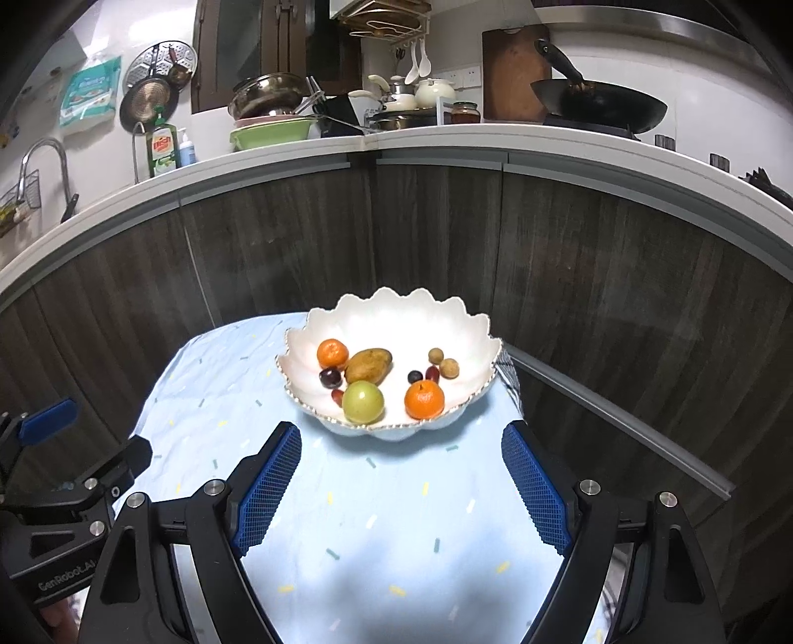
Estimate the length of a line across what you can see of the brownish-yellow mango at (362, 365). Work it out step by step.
Actual size ≈ 5.8 cm
Edge pixels: (347, 364), (390, 367)
Apparent size = √((390 - 347)² + (367 - 364)²) = 43 px
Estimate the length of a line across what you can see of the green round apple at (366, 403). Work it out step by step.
Actual size ≈ 4.8 cm
Edge pixels: (341, 403), (384, 403)
Apparent size = 384 - 341 = 43 px
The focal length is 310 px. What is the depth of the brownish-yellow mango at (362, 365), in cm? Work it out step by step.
Depth = focal length × actual size / apparent size = 310 × 5.8 / 43 = 41.8 cm
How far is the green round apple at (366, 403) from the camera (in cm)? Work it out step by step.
Depth = focal length × actual size / apparent size = 310 × 4.8 / 43 = 34.6 cm
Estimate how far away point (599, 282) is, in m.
0.358
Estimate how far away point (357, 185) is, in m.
0.671
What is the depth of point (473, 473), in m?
0.290
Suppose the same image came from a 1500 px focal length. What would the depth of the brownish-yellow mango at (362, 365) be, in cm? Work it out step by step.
Depth = focal length × actual size / apparent size = 1500 × 5.8 / 43 = 202.3 cm
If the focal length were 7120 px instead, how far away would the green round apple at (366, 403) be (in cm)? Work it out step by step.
Depth = focal length × actual size / apparent size = 7120 × 4.8 / 43 = 794.8 cm
